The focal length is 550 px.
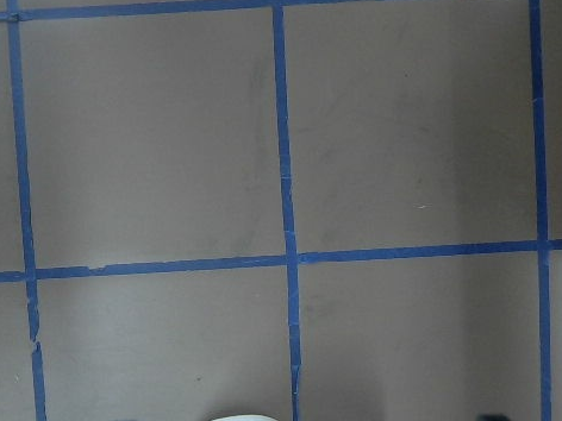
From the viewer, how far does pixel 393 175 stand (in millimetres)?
512

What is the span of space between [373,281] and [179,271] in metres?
0.18

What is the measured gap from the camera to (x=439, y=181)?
514mm

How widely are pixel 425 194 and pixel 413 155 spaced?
0.124 ft

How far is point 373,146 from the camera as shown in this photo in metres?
0.51

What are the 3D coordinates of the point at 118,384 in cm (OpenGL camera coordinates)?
(-15.2, -16.3, -50.6)

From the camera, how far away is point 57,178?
0.50 meters

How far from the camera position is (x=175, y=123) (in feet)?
1.66

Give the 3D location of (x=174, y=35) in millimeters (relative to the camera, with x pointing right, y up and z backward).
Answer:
(-96, 159, -503)

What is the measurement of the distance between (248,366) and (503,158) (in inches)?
11.93

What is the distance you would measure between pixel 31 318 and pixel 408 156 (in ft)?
1.25

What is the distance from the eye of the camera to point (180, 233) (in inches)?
19.92

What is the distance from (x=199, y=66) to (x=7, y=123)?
0.18 meters

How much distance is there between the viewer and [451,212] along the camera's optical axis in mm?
514

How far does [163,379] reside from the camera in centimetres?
50.7

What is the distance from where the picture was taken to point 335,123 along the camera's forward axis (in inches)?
20.05

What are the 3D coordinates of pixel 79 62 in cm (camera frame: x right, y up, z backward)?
(-18.3, 13.4, -50.1)

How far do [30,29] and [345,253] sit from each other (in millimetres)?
352
